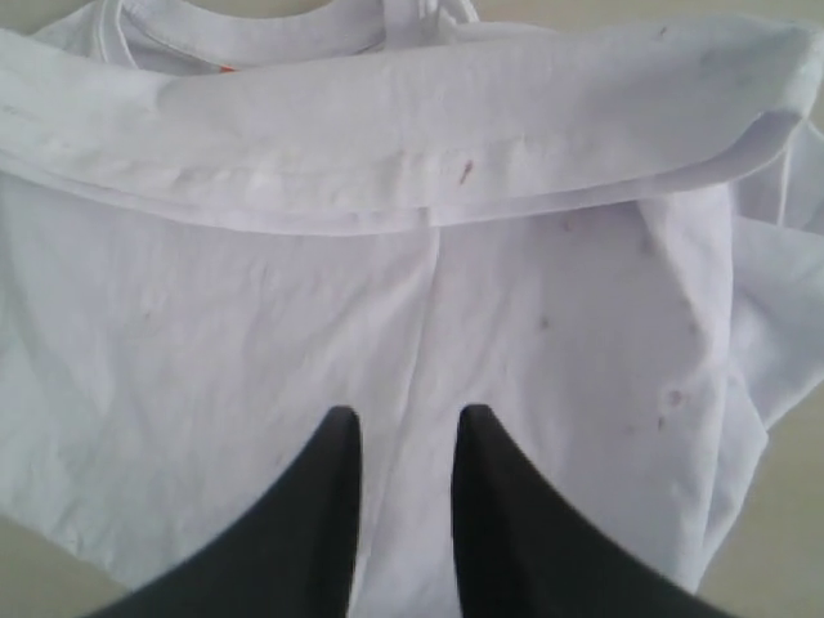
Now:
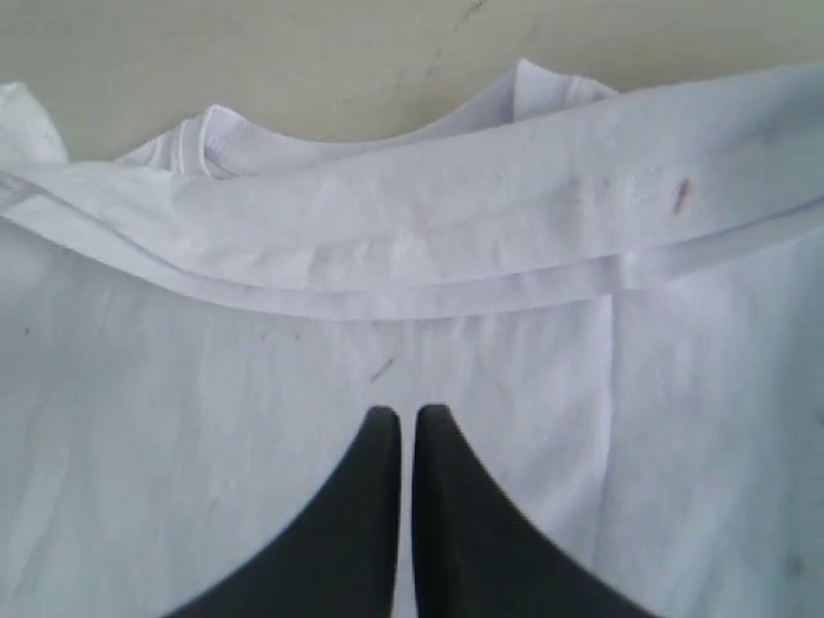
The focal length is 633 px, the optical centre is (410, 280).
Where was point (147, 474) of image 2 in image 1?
[85, 295]
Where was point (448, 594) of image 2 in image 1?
on the gripper
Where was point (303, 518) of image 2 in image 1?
on the gripper
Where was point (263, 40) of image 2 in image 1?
out of view
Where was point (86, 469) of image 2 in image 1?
[30, 294]
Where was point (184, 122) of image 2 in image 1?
out of view
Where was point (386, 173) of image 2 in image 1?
[287, 46]
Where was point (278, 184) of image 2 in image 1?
[196, 53]
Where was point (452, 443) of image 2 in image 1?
on the gripper
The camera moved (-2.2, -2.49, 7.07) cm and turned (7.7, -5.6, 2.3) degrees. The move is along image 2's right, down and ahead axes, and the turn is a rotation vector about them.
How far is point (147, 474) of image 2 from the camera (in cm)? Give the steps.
Same point in image 1: (85, 295)
Lens distortion: small
With the camera's turn undone = (85, 295) rotated by (-7.7, 5.6, -2.3) degrees = (159, 390)
Parallax in y = 390 − 474 = -84 px
Pixels from centre = 390 − 280 = 110 px
Depth = (focal length × move down − pixels from centre × move ahead) ÷ parallax = (633 × (-2.49) − 110 × 7.07) ÷ (-84) = (-1576.17 − 777.7) ÷ (-84) = -2353.87 ÷ (-84) = 28.0 cm
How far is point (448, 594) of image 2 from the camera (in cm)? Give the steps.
Same point in image 1: it moves with the camera, so can't triangulate
Depth ≈ 6.2 cm
